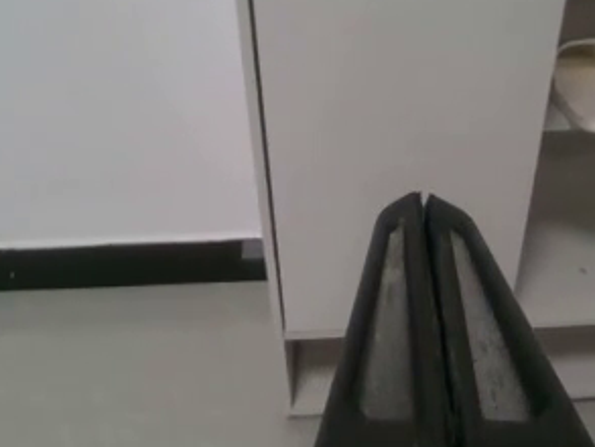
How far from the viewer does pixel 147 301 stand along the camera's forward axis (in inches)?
39.72

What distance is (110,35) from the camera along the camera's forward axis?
83.9 centimetres

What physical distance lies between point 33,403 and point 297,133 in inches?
21.93

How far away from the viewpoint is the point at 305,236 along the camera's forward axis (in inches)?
25.63

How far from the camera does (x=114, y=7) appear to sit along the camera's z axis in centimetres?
82.0

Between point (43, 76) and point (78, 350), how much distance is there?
1.213ft

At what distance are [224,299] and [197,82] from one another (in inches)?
12.56

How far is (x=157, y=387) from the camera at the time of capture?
0.900 metres

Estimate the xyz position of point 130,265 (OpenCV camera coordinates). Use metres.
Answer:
(-0.242, 0.062, 1.015)

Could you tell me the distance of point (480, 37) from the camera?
54.1 centimetres

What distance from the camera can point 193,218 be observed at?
3.237ft

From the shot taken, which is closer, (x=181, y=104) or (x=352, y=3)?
(x=352, y=3)

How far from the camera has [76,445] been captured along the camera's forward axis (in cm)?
84.3

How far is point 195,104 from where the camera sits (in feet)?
2.910

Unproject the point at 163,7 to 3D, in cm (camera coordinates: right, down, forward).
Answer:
(-15.5, -25.5, 81.8)

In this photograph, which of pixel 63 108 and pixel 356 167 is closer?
pixel 356 167

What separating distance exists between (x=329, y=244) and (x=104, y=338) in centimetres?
45.6

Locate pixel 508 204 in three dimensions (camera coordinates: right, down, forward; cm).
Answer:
(20.9, -1.9, 64.1)

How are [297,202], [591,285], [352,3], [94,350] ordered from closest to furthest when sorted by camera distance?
[352,3]
[297,202]
[591,285]
[94,350]

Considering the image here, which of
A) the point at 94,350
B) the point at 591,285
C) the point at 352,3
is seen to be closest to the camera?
the point at 352,3

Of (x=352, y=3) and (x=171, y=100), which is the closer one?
(x=352, y=3)

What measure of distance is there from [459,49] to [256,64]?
16.7 cm

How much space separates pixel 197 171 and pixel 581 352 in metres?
0.581
